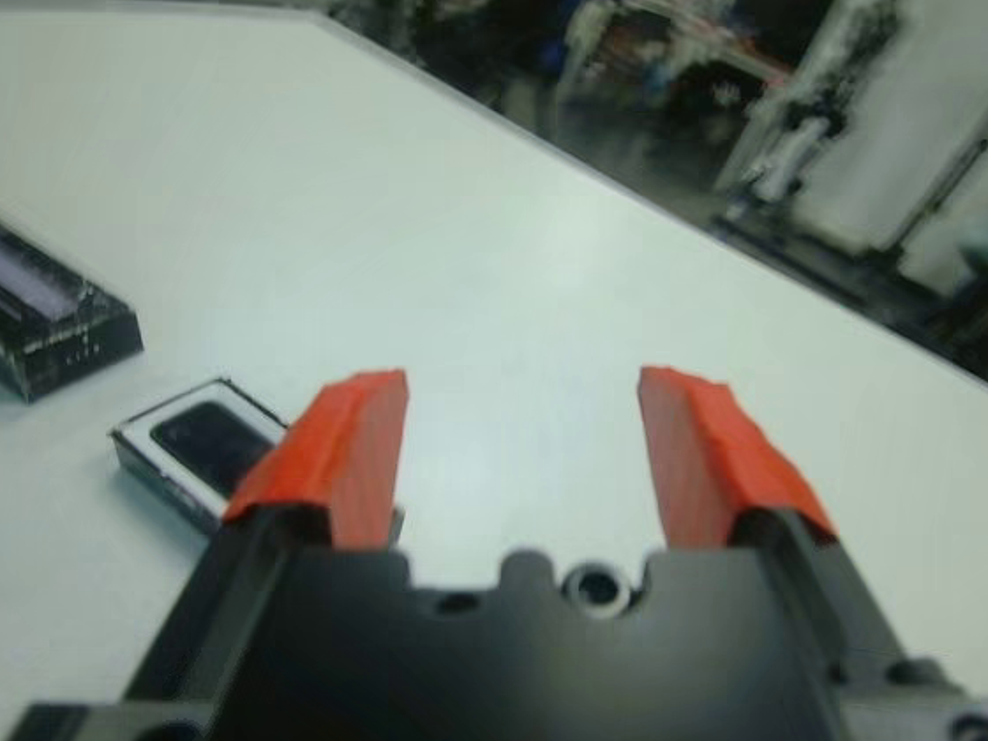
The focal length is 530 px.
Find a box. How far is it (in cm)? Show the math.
Location: (145, 454)
Edge pixels: (156, 489), (238, 387)
Span in pixels = sqrt((238 - 156)^2 + (489 - 387)^2) = 131 px
Real span ≈ 5.0 cm
Depth = focal length * real span / span in pixels = 530 * 5.0 / 131 = 20.2 cm
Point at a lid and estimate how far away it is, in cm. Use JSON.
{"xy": [34, 316], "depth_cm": 21.2}
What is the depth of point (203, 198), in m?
0.35
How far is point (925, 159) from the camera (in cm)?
255.5
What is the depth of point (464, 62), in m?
2.42
